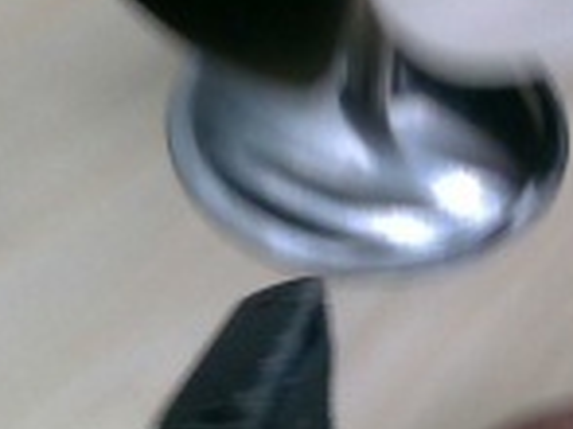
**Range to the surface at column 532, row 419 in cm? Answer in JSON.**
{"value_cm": 23.4}

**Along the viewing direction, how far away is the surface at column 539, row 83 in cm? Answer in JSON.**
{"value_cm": 33.7}

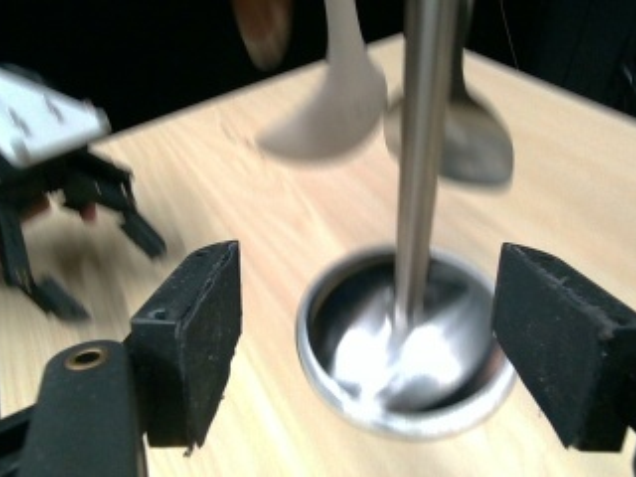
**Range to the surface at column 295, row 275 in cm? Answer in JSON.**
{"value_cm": 33.7}

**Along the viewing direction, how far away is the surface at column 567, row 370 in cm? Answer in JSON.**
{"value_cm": 7.3}

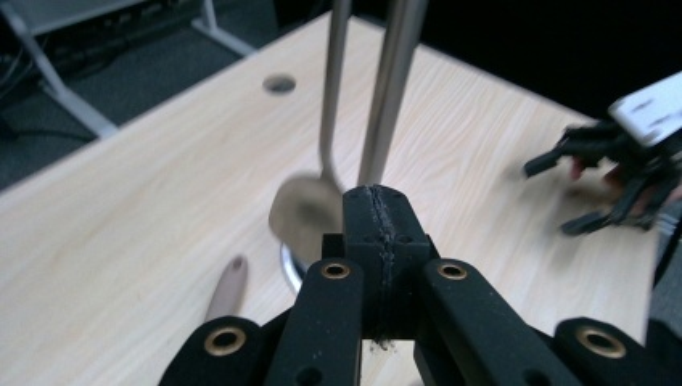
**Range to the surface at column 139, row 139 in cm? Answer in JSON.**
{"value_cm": 43.2}

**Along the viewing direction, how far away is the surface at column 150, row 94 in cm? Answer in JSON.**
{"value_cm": 152.2}

